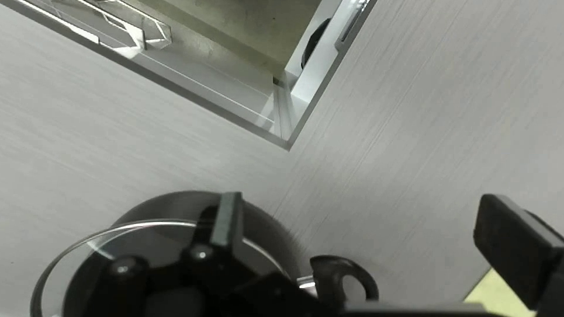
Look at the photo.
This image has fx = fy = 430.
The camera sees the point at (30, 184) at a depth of 0.49 metres.
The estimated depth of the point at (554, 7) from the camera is 0.43 metres.
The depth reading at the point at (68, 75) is 0.45 metres.
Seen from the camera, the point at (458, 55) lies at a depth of 0.44 metres.
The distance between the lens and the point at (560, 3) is 0.42 metres.
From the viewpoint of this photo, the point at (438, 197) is 0.50 metres away.
